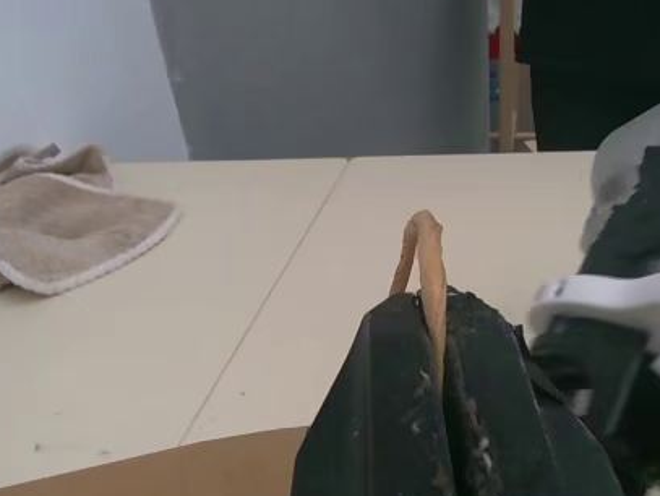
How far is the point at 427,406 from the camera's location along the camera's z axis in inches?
2.52

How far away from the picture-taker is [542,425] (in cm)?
6.2

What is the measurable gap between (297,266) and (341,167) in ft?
0.732

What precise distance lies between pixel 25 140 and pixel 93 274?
33.4 cm

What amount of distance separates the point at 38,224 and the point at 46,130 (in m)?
0.260

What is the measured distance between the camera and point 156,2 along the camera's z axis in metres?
1.090

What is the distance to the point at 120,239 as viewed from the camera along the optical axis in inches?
25.78

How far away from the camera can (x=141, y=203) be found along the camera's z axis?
28.18 inches

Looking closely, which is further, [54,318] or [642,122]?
[54,318]

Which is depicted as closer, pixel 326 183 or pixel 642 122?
pixel 642 122

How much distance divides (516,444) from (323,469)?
0.060 feet

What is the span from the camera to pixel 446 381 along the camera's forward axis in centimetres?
7.0

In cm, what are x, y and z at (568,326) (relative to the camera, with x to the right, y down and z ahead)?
(6.9, 2.3, 18.4)

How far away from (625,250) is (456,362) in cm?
15.9

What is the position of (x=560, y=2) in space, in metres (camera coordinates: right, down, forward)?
(0.318, -0.341, 0.887)

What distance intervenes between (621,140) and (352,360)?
0.726 ft

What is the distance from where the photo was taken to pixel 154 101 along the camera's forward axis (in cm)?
112.4

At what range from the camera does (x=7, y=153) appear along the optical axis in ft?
2.629

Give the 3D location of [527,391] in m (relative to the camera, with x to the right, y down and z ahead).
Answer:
(0.020, 0.015, 0.065)

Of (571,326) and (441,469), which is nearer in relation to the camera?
(441,469)

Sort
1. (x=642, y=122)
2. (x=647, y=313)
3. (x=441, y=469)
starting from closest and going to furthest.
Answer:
(x=441, y=469) < (x=647, y=313) < (x=642, y=122)

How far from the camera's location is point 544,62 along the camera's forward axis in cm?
90.0

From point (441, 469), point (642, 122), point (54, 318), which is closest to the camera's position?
point (441, 469)
